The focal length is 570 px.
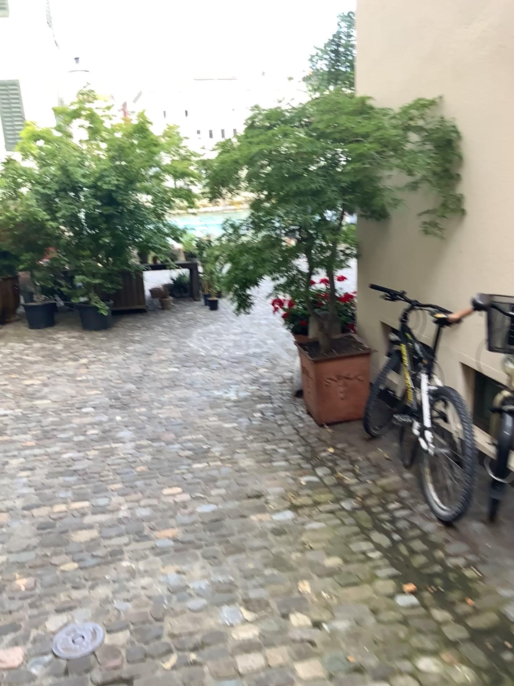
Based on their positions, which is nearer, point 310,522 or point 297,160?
point 310,522

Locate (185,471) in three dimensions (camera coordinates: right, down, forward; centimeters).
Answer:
(-44, 85, 355)

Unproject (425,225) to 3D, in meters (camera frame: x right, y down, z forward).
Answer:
(1.05, -0.68, 3.51)

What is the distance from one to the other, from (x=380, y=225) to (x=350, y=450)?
1761mm

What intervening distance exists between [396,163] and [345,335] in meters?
1.69

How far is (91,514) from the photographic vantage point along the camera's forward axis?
3064mm

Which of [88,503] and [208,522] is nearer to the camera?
[208,522]

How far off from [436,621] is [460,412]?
41.3 inches

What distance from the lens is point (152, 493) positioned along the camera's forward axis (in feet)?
10.8

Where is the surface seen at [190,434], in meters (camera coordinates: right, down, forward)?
(-0.48, 0.72, 4.19)

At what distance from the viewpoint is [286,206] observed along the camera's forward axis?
143 inches

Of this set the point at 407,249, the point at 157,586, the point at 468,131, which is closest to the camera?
the point at 157,586

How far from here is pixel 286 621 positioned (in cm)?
219

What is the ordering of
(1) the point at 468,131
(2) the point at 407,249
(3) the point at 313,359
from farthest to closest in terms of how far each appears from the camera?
(3) the point at 313,359
(2) the point at 407,249
(1) the point at 468,131

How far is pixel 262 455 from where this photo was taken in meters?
3.76

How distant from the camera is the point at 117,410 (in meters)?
4.78

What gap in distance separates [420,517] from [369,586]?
0.63 meters

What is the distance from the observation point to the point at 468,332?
3338 millimetres

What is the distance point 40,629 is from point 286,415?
8.69ft

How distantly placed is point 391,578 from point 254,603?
0.60m

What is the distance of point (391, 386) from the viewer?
3941 millimetres

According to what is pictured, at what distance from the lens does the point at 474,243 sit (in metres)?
3.17

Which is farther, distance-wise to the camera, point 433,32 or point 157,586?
point 433,32
